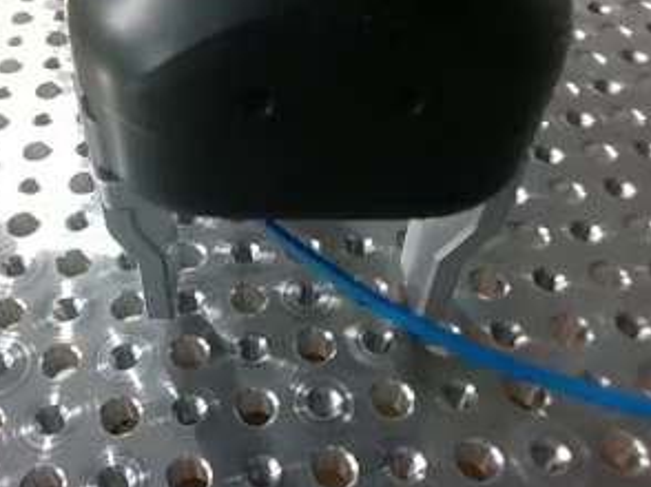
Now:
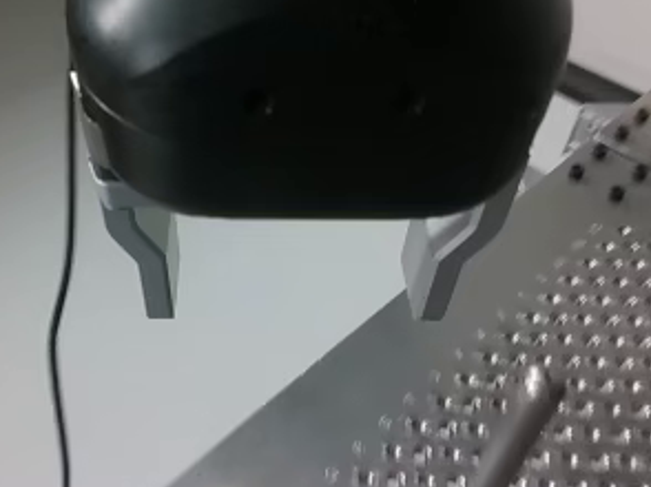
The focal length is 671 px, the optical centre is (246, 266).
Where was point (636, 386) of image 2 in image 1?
out of view
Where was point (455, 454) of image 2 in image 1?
out of view
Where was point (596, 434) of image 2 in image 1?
out of view
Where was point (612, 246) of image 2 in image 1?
out of view
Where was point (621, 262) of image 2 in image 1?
out of view
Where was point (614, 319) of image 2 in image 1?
out of view
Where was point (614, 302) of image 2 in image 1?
out of view
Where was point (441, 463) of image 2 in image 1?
out of view
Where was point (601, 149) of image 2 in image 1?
out of view
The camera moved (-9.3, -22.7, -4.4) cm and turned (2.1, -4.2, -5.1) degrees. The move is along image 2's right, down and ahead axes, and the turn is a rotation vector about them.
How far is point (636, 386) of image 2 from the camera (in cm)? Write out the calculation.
Same point in image 1: out of view, so can't triangulate
Depth ~ 35.7 cm
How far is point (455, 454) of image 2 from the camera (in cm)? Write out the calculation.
Same point in image 1: out of view, so can't triangulate
Depth ~ 33.3 cm
